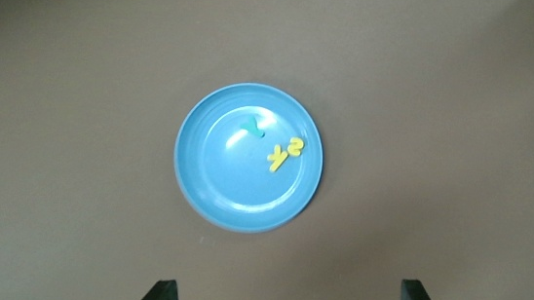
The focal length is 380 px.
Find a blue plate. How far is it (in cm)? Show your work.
Position in the image: (237, 127)
Endpoints: (174, 157), (322, 157)
Size in pixels = 322 - 174 = 148 px
True size ≈ 19.8 cm
Distance = focal length * true size / size in pixels = 380 * 19.8 / 148 = 50.8 cm
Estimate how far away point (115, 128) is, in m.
0.527
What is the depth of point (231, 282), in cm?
53.1
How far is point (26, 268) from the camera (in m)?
0.534
